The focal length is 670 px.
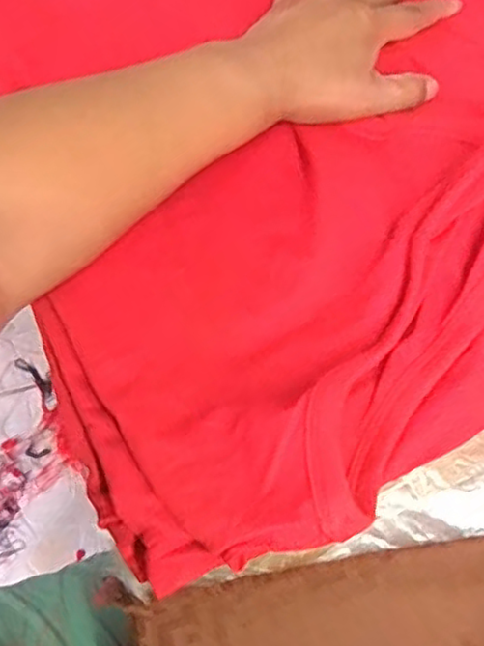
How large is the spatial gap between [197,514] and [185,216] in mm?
172

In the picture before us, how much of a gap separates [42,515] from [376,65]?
810mm

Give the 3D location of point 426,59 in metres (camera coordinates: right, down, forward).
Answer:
(0.110, -0.155, 0.408)

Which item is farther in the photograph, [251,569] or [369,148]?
[369,148]

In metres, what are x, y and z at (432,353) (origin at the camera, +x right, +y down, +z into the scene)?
(0.092, 0.016, 0.319)

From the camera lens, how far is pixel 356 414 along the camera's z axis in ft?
1.026

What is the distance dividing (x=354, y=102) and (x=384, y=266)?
0.107m

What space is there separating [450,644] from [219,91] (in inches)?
11.60

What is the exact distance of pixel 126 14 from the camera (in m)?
0.423

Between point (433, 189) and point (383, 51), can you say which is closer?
point (433, 189)

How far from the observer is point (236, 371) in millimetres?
330

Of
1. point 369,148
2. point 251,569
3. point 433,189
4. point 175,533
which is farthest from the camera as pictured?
point 369,148

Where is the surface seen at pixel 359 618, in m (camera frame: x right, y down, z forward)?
(0.056, 0.141, 0.306)

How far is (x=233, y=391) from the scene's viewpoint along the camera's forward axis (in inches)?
12.62

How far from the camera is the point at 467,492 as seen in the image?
33.2 cm

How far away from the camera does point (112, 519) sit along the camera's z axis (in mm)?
298

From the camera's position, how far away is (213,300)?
0.352 metres

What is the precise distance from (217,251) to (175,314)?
43 mm

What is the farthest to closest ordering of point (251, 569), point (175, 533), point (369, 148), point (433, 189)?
point (369, 148)
point (433, 189)
point (251, 569)
point (175, 533)

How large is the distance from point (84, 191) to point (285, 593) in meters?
0.206

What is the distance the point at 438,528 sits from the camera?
325mm

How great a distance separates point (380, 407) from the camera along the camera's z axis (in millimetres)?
312

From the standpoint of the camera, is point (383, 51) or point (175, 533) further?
point (383, 51)
